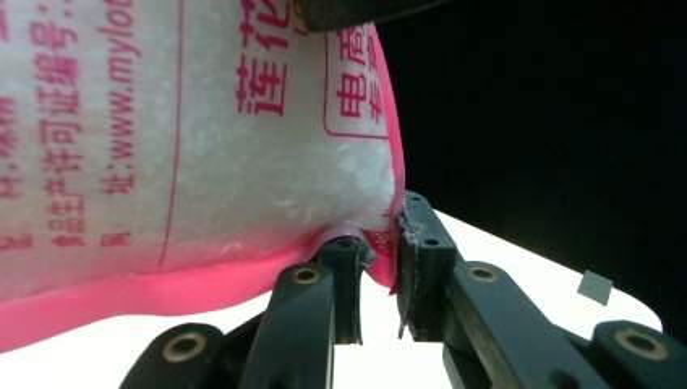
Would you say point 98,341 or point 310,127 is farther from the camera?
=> point 98,341
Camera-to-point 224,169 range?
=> ~6.9 centimeters
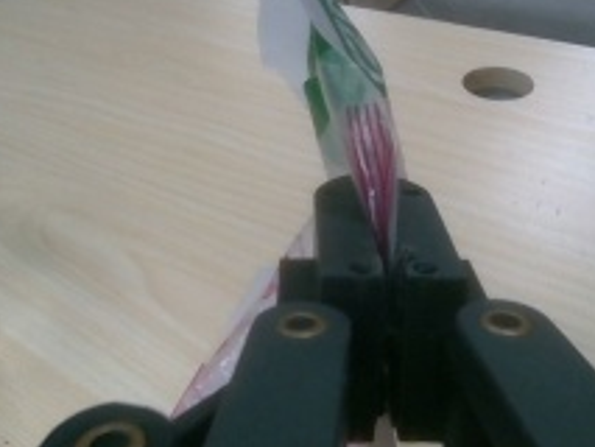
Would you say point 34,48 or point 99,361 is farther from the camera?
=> point 34,48
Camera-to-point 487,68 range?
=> ~45.3 centimeters
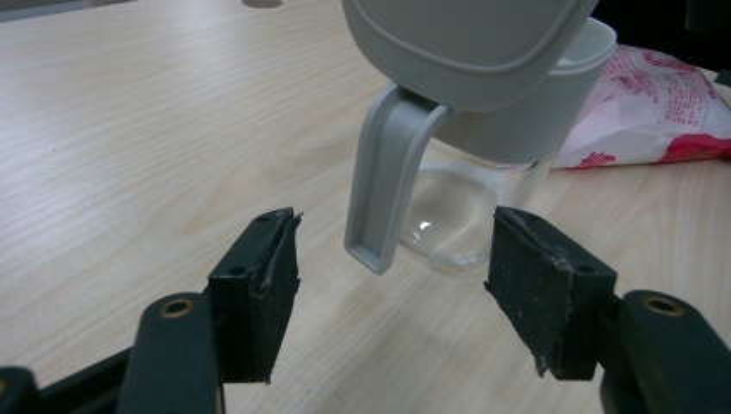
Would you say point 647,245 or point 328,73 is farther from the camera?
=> point 328,73
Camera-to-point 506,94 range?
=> ~9.9 centimeters
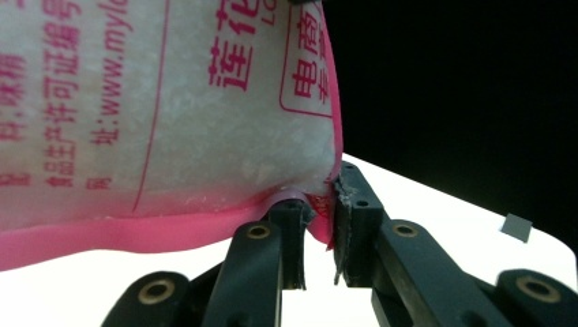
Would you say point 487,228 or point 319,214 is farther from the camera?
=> point 487,228
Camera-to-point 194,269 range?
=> ~18.5 centimeters
